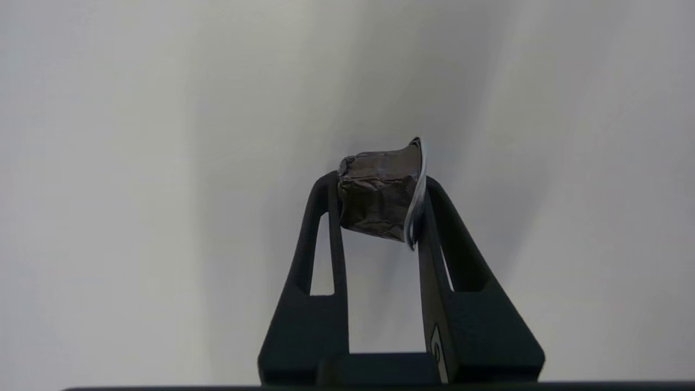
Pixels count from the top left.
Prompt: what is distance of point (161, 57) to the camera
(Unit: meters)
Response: 0.122

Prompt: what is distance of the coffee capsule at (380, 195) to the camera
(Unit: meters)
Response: 0.107

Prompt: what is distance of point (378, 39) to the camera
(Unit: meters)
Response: 0.116

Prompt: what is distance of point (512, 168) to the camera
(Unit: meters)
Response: 0.138

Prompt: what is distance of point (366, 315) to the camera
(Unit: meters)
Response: 0.184

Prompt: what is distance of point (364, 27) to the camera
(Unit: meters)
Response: 0.115

